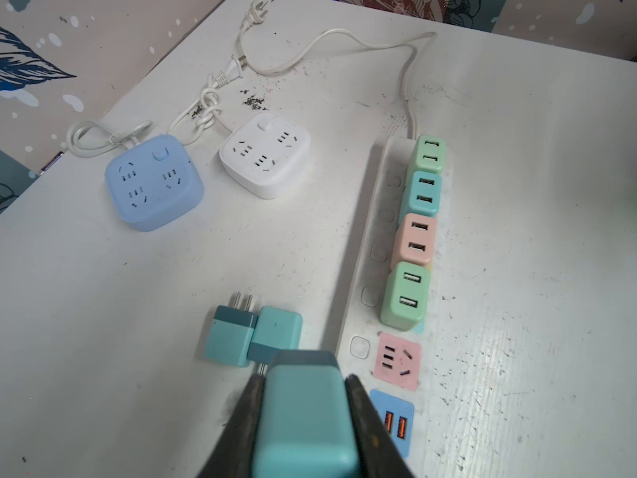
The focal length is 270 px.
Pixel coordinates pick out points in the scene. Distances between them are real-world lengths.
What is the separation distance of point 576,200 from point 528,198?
0.049 m

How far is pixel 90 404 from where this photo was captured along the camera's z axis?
9.67 inches

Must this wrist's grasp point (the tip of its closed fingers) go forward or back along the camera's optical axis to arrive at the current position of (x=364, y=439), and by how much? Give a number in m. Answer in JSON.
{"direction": "back", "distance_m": 0.027}

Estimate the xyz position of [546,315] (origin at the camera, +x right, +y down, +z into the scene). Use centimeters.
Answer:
(21.3, 6.7, 26.7)

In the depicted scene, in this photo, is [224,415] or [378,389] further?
[224,415]

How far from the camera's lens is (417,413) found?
21.3 centimetres

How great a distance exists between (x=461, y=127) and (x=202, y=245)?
0.361 meters

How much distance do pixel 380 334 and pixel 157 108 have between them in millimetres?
447

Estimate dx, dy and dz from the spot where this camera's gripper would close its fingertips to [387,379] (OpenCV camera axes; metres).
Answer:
(0.061, 0.056, 0.126)

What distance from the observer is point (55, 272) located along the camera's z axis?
0.302 m

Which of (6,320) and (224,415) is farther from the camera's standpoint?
(6,320)

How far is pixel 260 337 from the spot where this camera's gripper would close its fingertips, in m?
0.157

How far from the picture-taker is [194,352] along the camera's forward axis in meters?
0.262

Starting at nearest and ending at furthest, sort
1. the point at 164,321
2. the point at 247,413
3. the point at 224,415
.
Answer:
1. the point at 247,413
2. the point at 224,415
3. the point at 164,321

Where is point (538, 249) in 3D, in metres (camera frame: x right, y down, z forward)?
(0.227, 0.010, 0.293)

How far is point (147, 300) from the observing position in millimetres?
286

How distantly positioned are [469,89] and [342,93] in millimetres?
179

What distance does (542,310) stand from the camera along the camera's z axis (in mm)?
268

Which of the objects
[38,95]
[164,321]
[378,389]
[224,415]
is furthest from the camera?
[38,95]

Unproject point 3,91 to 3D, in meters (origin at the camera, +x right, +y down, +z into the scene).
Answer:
(-0.414, -0.180, 0.324)

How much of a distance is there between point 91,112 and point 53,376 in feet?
1.242

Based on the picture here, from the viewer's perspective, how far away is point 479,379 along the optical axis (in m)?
0.247

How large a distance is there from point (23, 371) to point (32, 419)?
48mm

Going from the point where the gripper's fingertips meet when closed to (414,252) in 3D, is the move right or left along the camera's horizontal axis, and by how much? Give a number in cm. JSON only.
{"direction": "right", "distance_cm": 8.0}

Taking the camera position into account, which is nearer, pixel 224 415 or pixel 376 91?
pixel 224 415

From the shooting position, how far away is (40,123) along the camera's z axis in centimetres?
36.7

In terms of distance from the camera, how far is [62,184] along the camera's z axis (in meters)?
0.356
